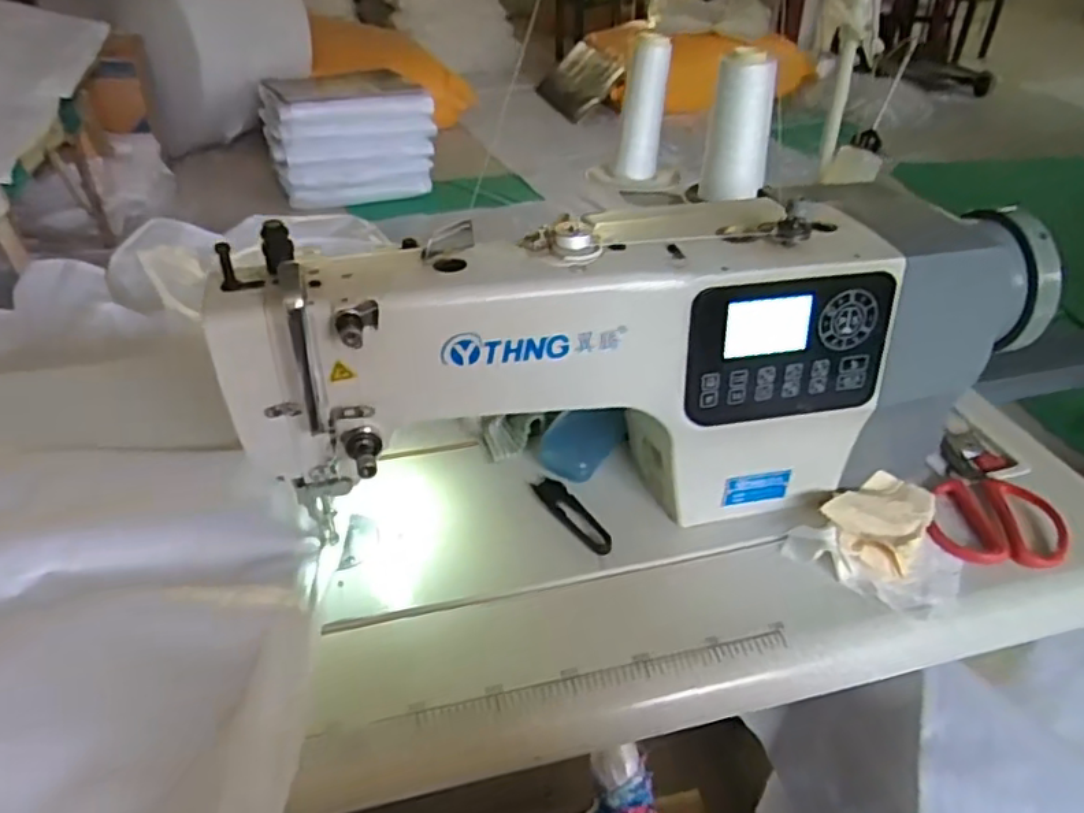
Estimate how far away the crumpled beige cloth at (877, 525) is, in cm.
62.4
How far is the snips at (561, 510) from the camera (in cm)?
63.8
